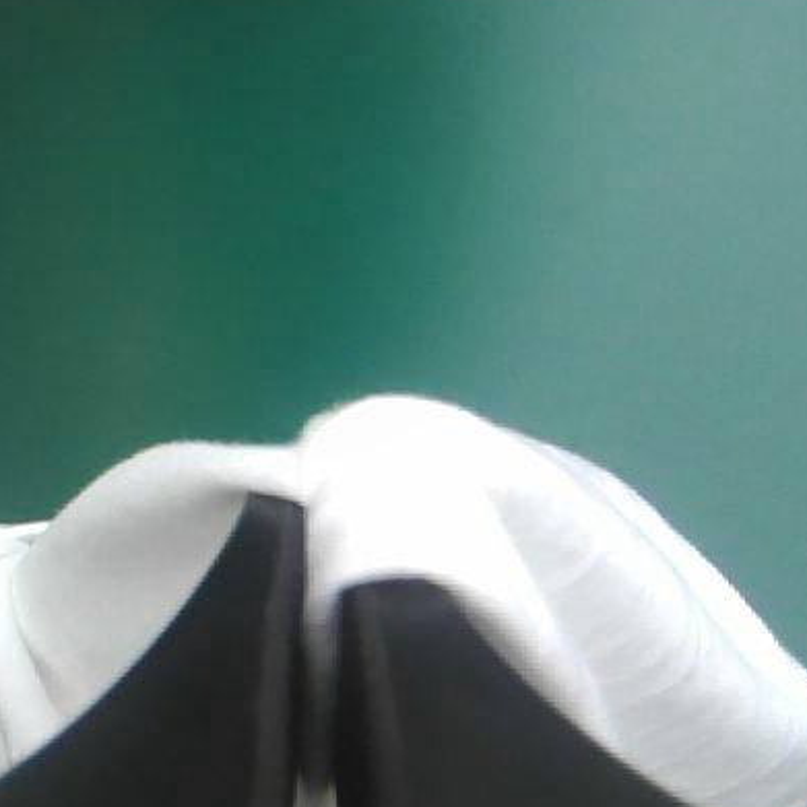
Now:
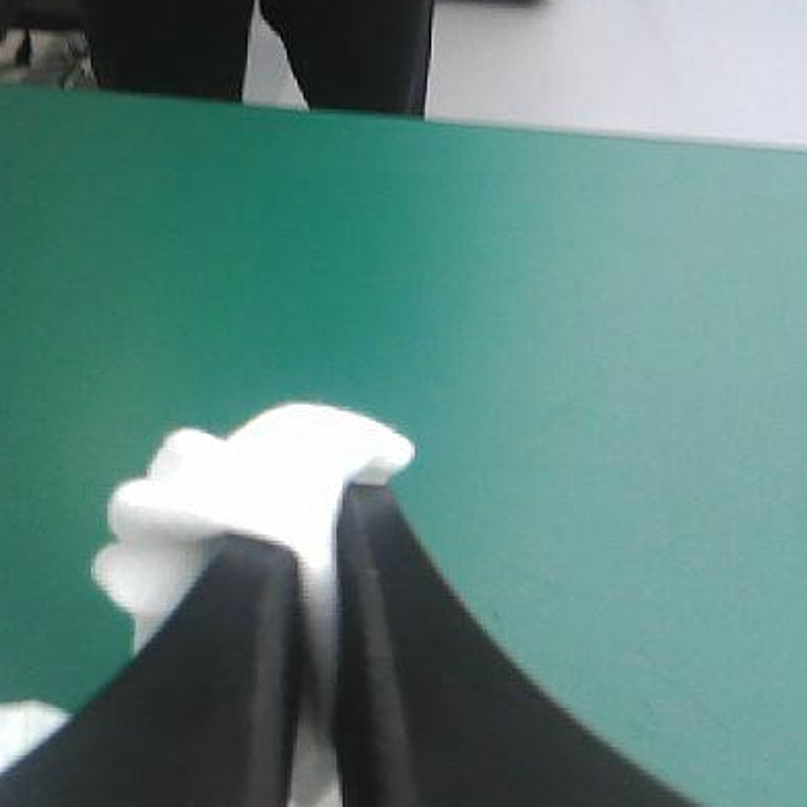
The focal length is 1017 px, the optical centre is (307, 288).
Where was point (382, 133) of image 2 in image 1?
out of view
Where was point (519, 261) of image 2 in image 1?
[526, 84]
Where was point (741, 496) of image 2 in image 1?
[733, 258]
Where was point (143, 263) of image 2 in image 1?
[178, 111]
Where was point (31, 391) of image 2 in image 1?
[85, 222]
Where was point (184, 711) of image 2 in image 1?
on the gripper
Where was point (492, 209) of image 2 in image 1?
[500, 42]
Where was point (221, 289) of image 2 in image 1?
[252, 128]
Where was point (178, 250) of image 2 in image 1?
[210, 98]
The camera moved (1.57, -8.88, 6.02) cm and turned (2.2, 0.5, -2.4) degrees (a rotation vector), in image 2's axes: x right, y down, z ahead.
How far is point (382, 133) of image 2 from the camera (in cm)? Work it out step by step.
Same point in image 1: out of view, so can't triangulate
Depth by eye ~ 74.5 cm
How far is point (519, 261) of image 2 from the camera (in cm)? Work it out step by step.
Same point in image 1: (526, 84)
Lens distortion: small
With the camera's turn undone = (526, 84) rotated by (-2.2, -0.5, 2.4) degrees = (523, 134)
Disparity in y = 134 - 261 = -127 px
Pixels from centre = 134 - 288 = -154 px
Depth = (focal length * move down - pixels from centre * move ahead) / disparity = (1017 * (-8.88) - (-154) * 6.02) / (-127) = (-9030.96 - (-927.08)) / (-127) = -8103.88 / (-127) = 63.8 cm
